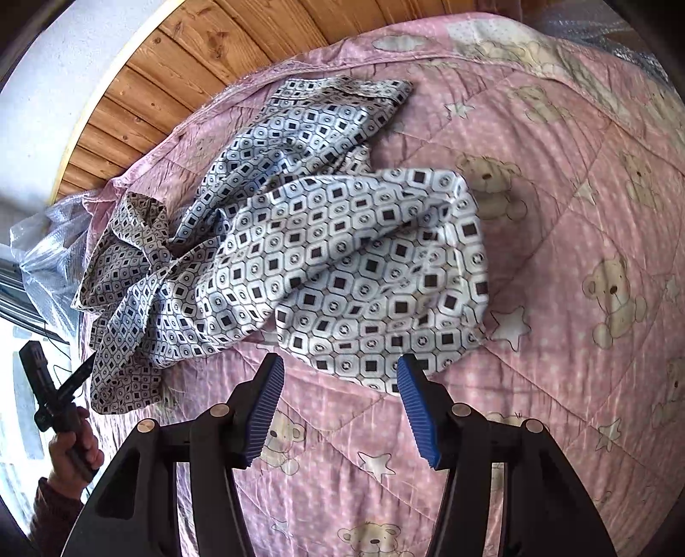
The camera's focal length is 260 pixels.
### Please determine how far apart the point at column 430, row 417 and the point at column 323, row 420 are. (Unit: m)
~0.109 m.

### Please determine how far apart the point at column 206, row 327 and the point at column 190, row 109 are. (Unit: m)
~0.413 m.

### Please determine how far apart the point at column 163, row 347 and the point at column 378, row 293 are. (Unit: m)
~0.203 m.

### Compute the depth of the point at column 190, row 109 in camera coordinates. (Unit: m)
~0.328 m.

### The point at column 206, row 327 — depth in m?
~0.180 m.

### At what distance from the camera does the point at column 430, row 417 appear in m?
~0.072 m.

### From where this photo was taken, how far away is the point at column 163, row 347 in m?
~0.203 m.

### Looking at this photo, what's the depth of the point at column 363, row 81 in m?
~0.209 m.

